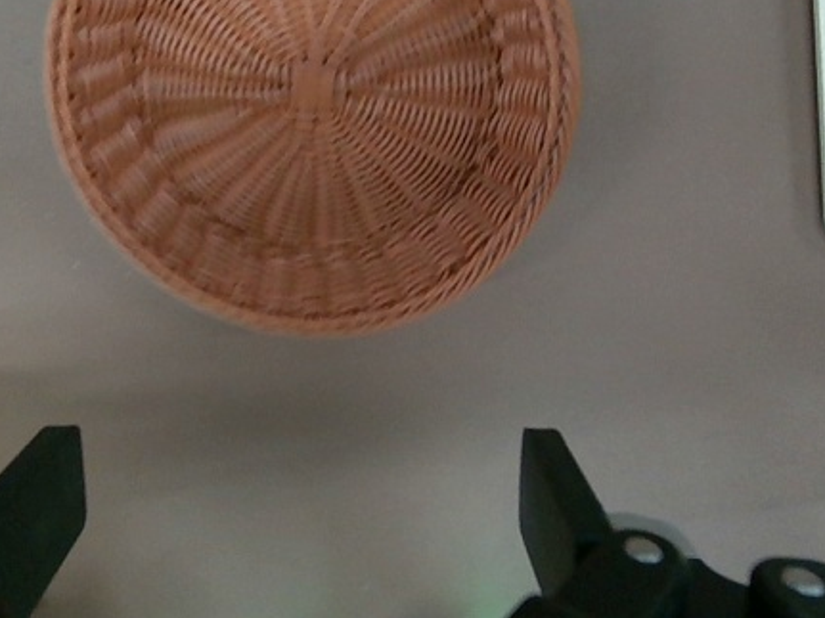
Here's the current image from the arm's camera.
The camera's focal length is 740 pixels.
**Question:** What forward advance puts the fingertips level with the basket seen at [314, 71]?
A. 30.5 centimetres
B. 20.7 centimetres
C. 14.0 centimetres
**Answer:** A

